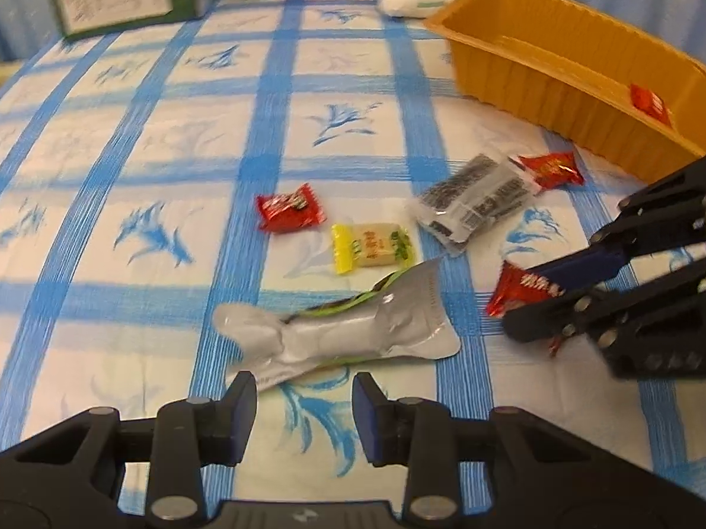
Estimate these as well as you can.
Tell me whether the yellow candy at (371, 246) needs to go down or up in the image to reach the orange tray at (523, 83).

up

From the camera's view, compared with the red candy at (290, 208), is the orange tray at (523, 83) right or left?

right

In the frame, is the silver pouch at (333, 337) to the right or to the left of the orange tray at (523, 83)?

left

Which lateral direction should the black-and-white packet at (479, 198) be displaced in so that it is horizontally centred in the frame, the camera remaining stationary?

left

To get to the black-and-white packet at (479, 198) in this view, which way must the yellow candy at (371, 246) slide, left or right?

right

